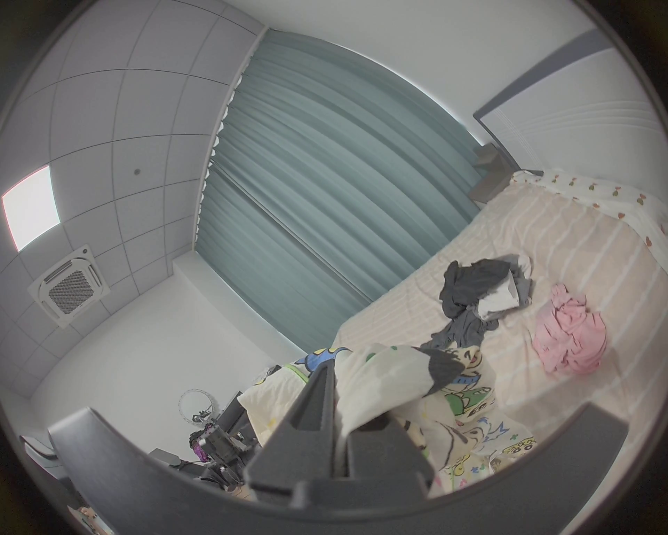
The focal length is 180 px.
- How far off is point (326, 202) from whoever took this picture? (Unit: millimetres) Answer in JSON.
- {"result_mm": 1573}
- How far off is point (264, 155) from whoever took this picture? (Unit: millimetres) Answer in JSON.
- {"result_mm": 1560}
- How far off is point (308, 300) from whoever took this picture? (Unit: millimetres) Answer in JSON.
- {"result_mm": 2223}
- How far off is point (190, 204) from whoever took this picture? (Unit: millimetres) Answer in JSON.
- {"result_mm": 2056}
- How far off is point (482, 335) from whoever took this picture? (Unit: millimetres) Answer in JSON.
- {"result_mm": 458}
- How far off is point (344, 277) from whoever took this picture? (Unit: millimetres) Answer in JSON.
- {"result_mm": 1857}
